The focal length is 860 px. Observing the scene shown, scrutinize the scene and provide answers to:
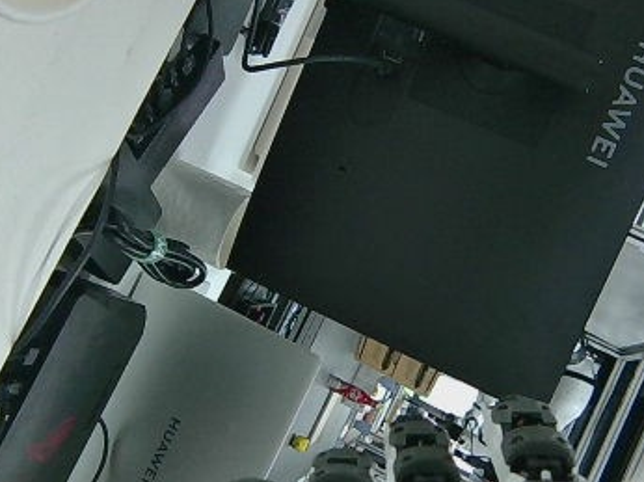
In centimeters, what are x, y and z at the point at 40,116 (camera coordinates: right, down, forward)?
(-14.8, -6.6, 46.1)

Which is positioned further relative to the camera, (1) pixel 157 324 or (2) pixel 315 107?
(1) pixel 157 324

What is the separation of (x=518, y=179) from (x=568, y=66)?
11.2cm

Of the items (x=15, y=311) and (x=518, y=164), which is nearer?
(x=15, y=311)

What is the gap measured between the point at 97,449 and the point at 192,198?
0.283 metres

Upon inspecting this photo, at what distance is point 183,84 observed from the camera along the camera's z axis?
74.2 cm

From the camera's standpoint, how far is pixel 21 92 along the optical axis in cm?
43.8

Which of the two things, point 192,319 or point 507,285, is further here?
point 192,319

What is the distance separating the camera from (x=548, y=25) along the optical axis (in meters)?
0.715

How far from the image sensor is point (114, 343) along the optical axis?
0.765 m

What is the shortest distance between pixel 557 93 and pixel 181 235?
1.179ft

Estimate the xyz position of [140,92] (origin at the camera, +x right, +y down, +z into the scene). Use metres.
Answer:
(-0.115, -0.094, 0.552)

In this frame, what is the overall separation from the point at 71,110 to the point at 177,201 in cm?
32.4

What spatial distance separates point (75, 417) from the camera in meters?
0.758

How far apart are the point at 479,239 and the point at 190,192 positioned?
0.273m

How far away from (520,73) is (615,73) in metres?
0.076

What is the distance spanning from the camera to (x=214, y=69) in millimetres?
781

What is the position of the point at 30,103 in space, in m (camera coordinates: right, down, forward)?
(-0.149, -0.070, 0.449)

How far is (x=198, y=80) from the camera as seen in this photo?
29.54 inches

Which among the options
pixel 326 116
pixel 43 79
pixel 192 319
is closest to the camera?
pixel 43 79

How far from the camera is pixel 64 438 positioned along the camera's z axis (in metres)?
0.757

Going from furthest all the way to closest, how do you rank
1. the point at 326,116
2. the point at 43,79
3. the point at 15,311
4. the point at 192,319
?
the point at 192,319, the point at 326,116, the point at 15,311, the point at 43,79

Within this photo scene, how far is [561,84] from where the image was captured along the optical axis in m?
0.658
